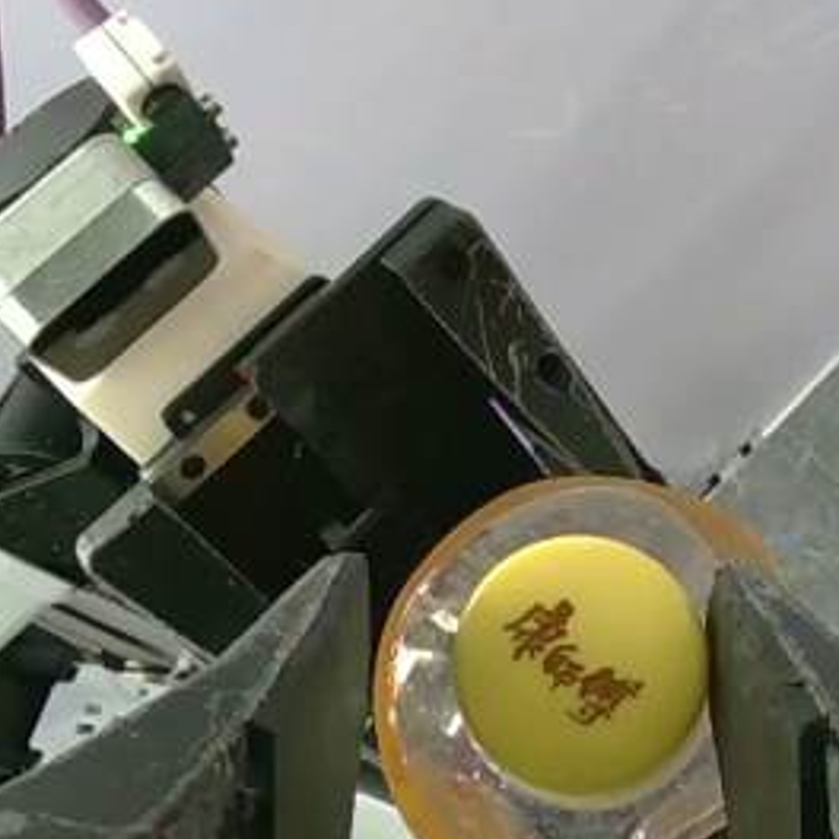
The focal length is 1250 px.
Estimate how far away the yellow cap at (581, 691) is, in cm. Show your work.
Physical size ≈ 2.9 cm
Edges: (581, 535), (581, 799)
Size in pixels = 799 − 535 = 264 px
Depth = focal length × physical size / size in pixels = 1250 × 2.9 / 264 = 13.7 cm
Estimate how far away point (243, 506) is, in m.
0.287
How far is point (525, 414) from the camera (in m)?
0.283
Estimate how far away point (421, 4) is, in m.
0.685
